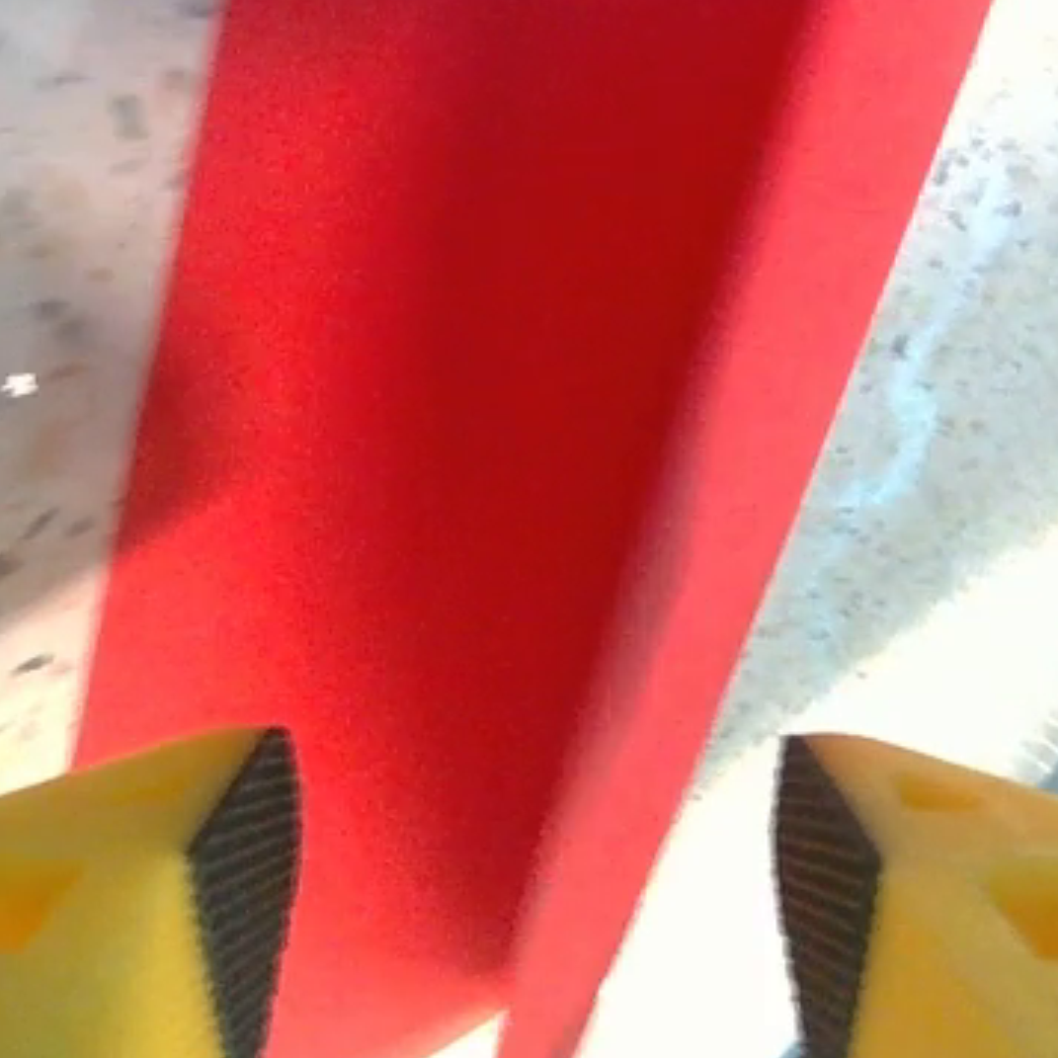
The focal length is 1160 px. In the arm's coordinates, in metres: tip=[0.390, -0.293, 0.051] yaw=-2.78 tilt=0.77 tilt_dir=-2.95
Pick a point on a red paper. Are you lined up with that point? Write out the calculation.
Red paper: at (597, 37)
Spot straight below the gripper: (274, 550)
Offset right in the picture ≈ 0.042 m
Offset up in the picture ≈ 0.043 m
Picture right, in the arm's axes = (cos(yaw), sin(yaw)) = (cos(-2.78), sin(-2.78)) = (-0.935, -0.354)
Picture up, in the arm's axes = (-sin(yaw), cos(yaw)) = (0.354, -0.935)
Move = offset right × picture right + offset up × picture up = 0.042 × (-0.935, -0.354) + 0.043 × (0.354, -0.935) = (-0.024, -0.055) m
Goal = tip + move = (0.390, -0.293) + (-0.024, -0.055) = (0.366, -0.348) m
Distance to move = √((-0.024)² + (-0.055)²) = 0.060 m
Lined up (within 0.02 m)? 0.060 ≥ 0.02, so no
